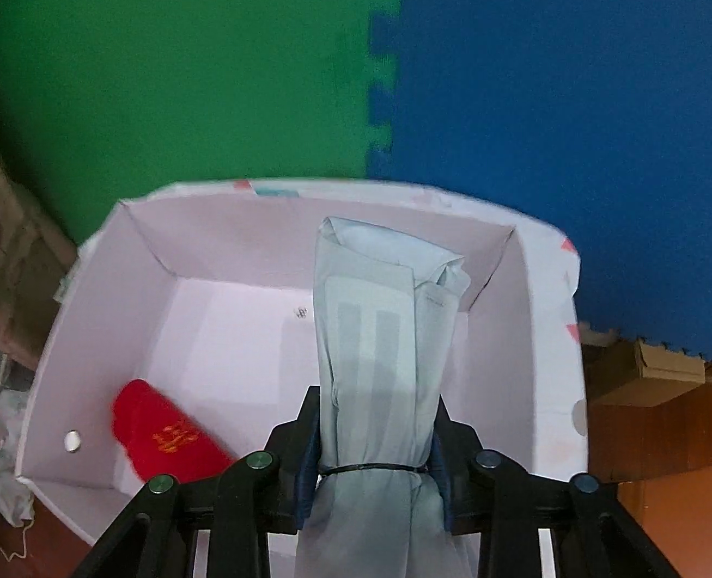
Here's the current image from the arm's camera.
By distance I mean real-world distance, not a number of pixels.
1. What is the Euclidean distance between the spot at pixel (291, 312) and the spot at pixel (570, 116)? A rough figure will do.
about 31 cm
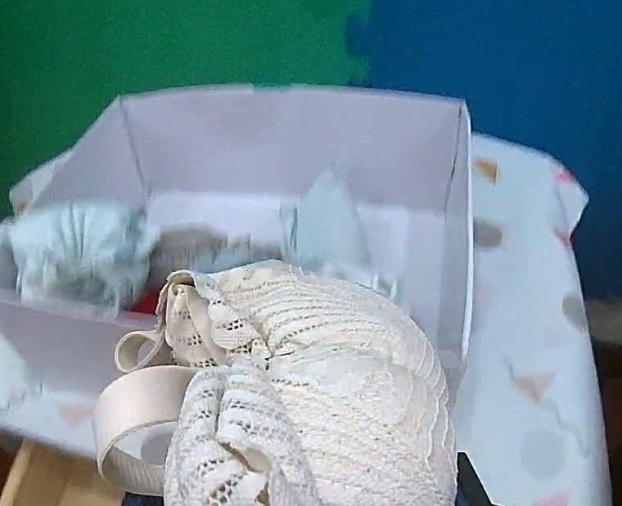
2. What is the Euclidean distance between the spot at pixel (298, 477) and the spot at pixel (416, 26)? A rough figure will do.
about 47 cm
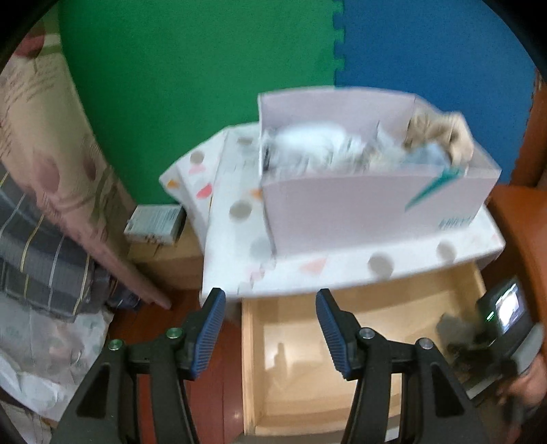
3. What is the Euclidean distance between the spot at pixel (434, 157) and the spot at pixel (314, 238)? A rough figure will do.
about 15 cm
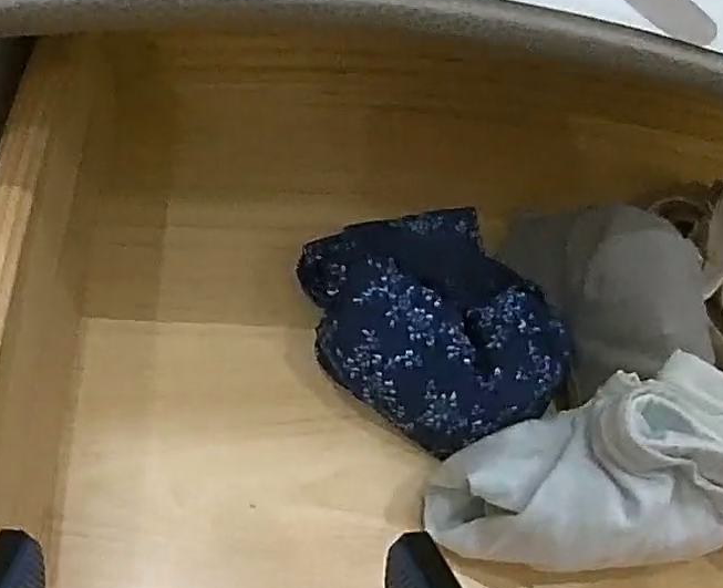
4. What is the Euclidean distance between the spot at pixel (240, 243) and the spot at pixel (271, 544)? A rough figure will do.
about 11 cm
